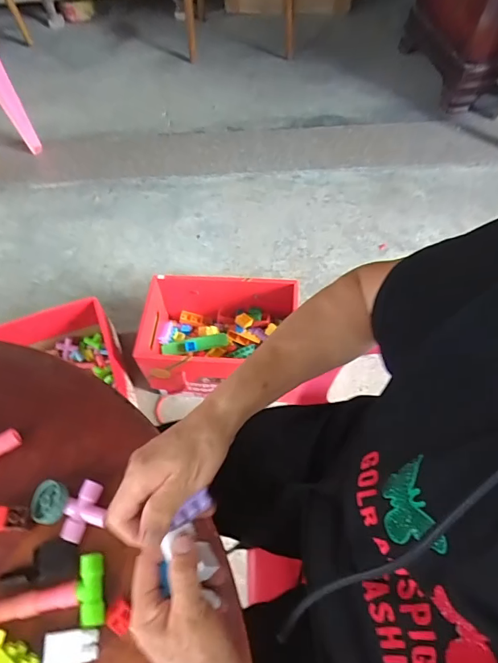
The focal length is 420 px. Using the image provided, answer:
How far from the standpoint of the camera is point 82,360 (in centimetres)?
115.0

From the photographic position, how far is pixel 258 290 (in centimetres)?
105.4

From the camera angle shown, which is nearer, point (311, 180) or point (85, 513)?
point (85, 513)

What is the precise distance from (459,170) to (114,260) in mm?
1279

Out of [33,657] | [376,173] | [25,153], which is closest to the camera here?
[33,657]

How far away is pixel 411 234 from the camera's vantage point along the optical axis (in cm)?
137.9

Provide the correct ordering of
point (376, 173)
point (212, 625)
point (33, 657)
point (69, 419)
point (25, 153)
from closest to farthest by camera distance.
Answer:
point (212, 625)
point (33, 657)
point (69, 419)
point (376, 173)
point (25, 153)

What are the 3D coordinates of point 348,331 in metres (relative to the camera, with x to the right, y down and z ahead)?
(0.090, 0.000, 0.384)

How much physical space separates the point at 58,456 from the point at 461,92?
1.947 metres

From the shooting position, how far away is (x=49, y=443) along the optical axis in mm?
463

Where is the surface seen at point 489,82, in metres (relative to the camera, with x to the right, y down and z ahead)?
(0.954, -0.991, 1.677)

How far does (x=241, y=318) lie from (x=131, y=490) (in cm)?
81.0

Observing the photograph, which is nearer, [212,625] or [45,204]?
[212,625]

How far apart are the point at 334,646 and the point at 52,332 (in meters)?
0.923

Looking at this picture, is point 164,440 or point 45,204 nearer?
point 164,440

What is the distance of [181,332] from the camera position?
45.66 inches

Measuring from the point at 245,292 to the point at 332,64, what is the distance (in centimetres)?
154.7

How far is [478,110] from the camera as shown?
1717 millimetres

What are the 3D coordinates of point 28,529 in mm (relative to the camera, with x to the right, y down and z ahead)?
(-222, 200, 419)

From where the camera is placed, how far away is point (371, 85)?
6.540 ft

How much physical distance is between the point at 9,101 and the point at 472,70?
6.320 ft

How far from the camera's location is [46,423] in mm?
475

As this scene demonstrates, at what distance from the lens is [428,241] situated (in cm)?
136.3
